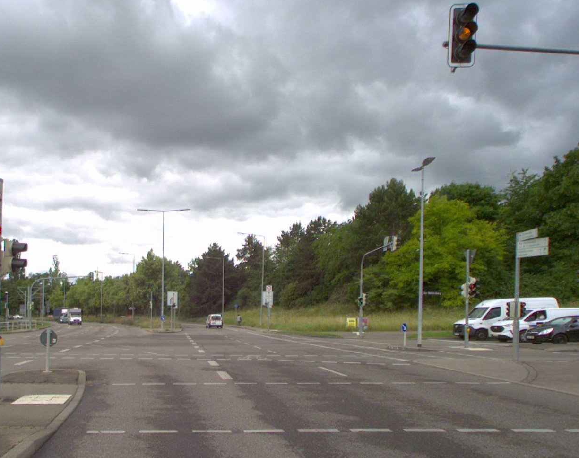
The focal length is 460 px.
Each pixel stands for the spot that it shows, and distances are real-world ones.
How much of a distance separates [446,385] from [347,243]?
5125cm

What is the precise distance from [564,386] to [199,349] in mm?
13307

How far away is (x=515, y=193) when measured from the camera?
6214cm

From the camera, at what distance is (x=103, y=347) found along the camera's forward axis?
20.9m

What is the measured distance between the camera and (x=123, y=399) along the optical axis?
7.46m

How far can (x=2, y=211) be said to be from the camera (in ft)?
24.2

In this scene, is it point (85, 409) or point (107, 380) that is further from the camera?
point (107, 380)

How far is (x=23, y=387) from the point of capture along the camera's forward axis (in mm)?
7964

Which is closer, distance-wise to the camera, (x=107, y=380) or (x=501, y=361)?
(x=107, y=380)

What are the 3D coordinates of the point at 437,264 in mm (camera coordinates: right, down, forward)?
(13626, 3736, 49924)

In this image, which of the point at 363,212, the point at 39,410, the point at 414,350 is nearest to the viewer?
the point at 39,410

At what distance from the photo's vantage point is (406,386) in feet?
32.6

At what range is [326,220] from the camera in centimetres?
7448

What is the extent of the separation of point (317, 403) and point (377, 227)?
4994cm

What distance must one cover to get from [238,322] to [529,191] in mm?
38343

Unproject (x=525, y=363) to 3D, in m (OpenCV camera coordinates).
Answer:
(6.60, 3.98, 15.07)

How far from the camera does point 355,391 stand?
9155 mm

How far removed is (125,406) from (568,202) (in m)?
56.6

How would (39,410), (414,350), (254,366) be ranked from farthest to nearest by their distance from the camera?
(414,350) → (254,366) → (39,410)

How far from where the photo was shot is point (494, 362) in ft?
49.5

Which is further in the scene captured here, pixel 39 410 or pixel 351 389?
pixel 351 389

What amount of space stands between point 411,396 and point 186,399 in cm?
412

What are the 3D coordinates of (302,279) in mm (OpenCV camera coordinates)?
(1603, 7875, 74287)
